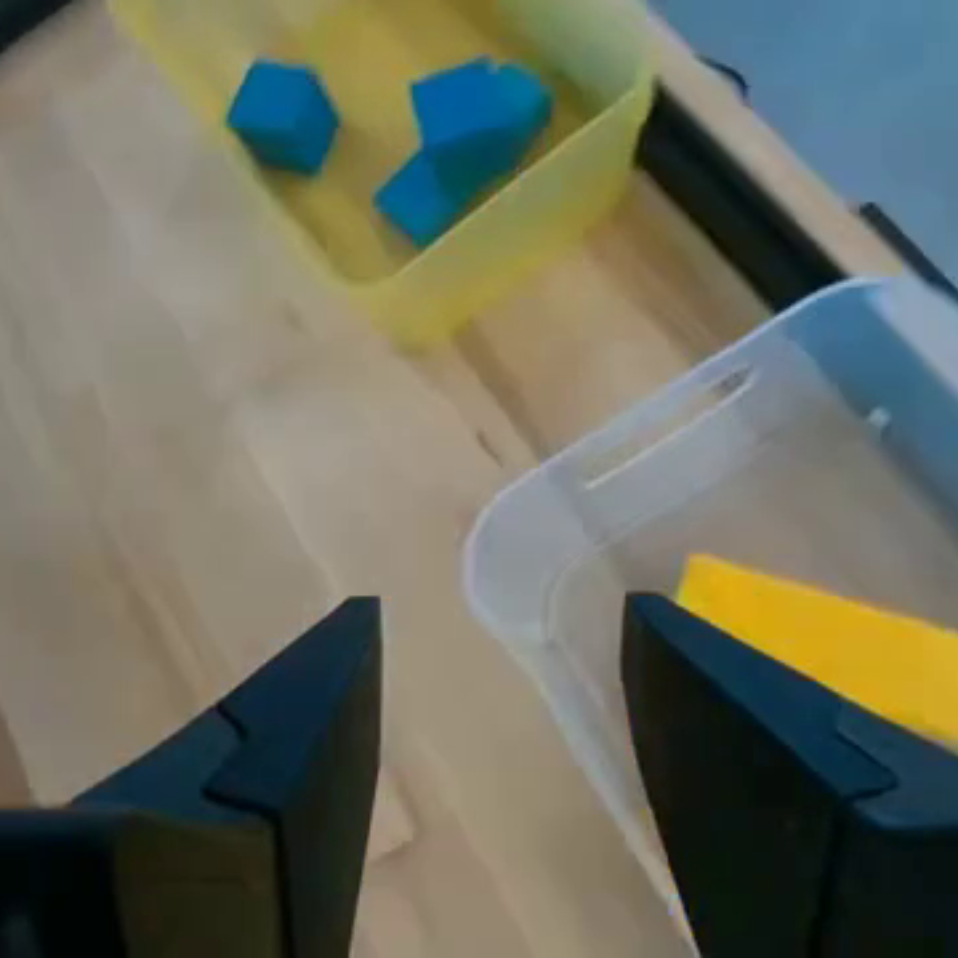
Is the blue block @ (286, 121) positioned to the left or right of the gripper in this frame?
left
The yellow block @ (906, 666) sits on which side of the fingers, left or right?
right
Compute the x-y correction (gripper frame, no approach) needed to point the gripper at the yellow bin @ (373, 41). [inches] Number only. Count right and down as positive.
-1.4, -4.1
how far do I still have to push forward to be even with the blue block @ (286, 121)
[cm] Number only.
26.7
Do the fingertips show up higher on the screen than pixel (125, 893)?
yes
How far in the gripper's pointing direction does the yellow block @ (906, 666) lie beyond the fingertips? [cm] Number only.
11.4
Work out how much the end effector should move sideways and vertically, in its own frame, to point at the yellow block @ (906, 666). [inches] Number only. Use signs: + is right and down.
4.9, 3.1
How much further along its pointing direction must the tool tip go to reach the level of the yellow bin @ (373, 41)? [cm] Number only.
32.8
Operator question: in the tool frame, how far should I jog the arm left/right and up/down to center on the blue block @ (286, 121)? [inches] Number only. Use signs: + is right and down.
-2.6, -2.7
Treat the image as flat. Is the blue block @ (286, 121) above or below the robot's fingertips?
above
